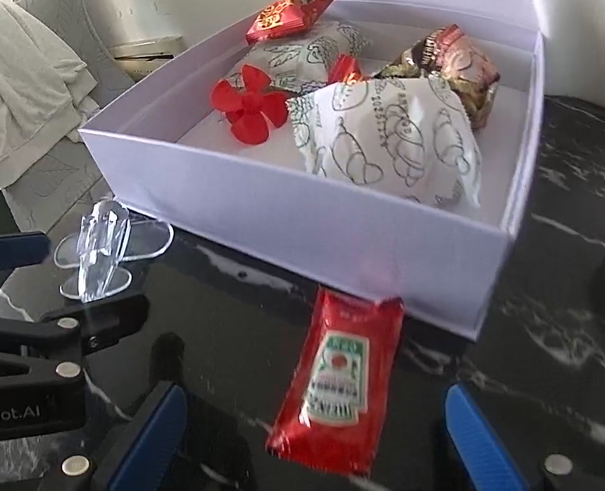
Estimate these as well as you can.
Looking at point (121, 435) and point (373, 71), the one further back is point (373, 71).
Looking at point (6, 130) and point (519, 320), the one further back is point (6, 130).
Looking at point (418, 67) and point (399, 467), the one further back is point (418, 67).
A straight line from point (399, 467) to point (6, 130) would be 836mm long.
